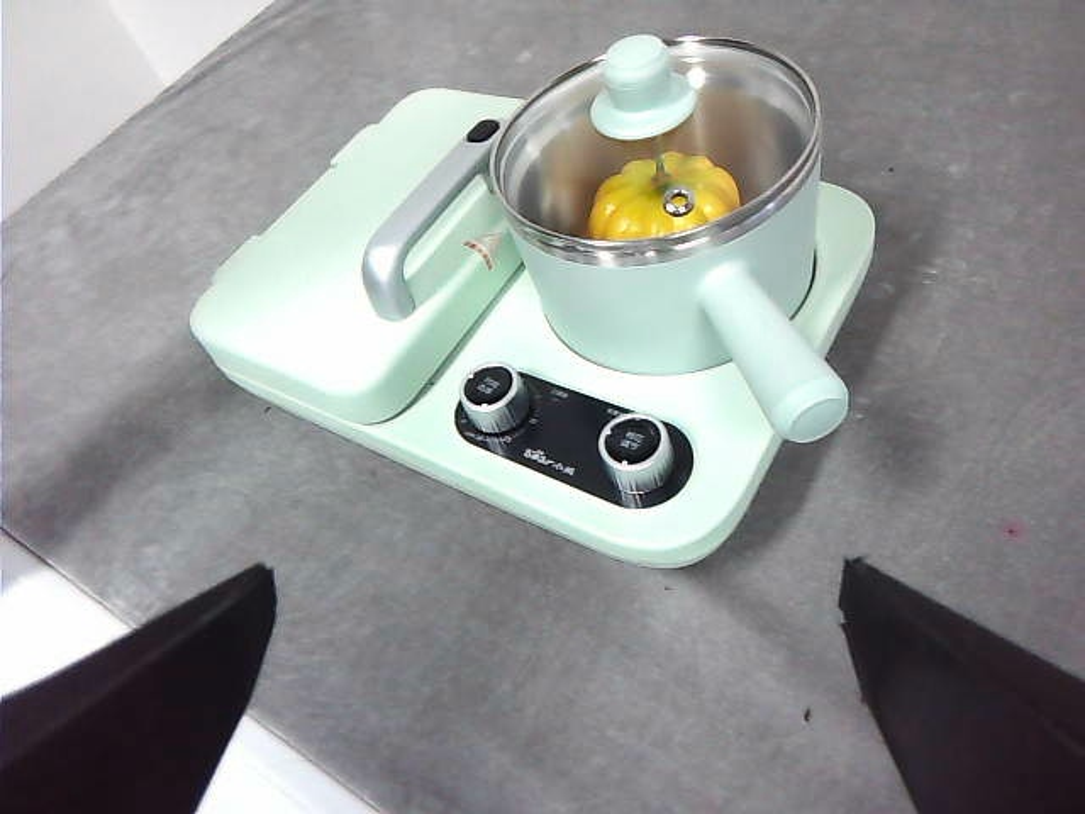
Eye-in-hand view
If a robot planned a grasp for the lid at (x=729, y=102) assuming it was the size of the knob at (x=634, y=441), would it overestimate or underestimate the object's width?
underestimate
The lid is bigger than the knob in real life: false or true?
true
